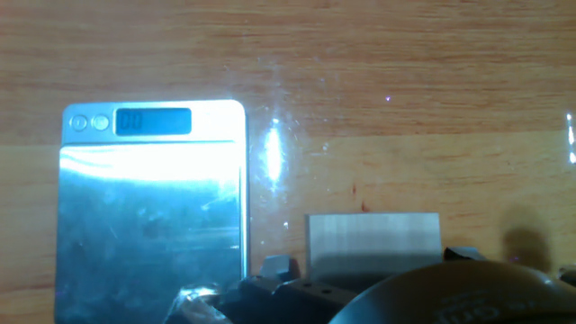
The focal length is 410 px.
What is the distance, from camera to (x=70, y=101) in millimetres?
250

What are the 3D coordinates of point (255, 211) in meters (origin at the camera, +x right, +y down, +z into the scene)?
(-0.023, 0.028, 0.243)

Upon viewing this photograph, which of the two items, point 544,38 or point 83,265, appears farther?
point 544,38

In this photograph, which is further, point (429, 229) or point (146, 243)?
point (146, 243)

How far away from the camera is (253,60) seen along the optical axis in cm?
25.3

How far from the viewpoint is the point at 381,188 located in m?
0.245

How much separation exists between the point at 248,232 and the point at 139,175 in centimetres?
7.0

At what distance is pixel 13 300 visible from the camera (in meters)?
0.239

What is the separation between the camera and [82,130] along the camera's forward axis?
236mm

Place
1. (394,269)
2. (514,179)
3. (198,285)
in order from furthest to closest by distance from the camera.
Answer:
(514,179) > (198,285) > (394,269)

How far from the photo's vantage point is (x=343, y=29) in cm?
25.5

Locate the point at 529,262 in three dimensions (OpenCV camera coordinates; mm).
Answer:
(139, 58, 241)

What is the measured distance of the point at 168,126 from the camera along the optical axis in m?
0.236

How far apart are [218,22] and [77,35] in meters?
0.088

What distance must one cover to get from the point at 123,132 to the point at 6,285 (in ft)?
0.377

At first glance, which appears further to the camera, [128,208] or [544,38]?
[544,38]

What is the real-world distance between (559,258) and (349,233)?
0.472 ft

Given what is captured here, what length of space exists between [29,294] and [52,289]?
0.014 meters

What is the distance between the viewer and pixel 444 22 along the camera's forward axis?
0.255 meters

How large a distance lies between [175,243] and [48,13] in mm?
167

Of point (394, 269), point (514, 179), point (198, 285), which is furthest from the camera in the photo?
point (514, 179)

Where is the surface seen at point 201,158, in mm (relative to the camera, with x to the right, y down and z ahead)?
(-53, -3, 233)

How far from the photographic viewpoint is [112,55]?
9.96 inches
